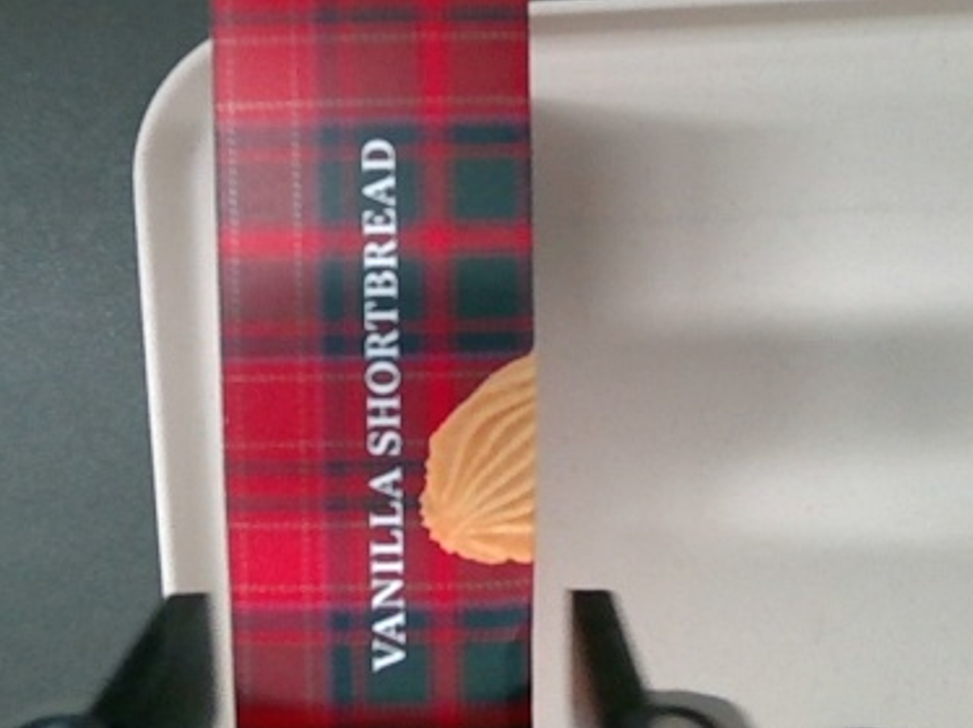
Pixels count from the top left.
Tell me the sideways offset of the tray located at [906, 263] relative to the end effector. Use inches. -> right by 4.4
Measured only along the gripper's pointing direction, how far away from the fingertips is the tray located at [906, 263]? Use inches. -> 2.7
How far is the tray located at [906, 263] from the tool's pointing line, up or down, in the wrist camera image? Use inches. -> up by 2.0
